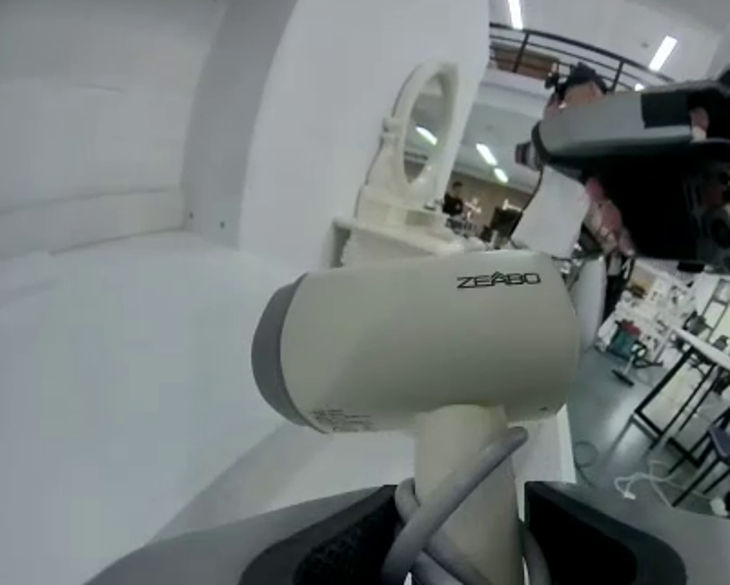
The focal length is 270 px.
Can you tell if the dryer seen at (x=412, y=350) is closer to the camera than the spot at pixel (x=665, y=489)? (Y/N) Y
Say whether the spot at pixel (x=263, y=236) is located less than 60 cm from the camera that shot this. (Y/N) N
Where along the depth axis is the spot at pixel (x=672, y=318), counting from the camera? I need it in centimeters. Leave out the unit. 217
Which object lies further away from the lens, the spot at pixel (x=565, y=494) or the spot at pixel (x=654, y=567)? spot at pixel (x=565, y=494)
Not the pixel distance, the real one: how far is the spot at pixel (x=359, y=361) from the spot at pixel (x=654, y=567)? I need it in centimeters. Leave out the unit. 9
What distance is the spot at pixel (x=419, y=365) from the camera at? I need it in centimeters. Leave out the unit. 8
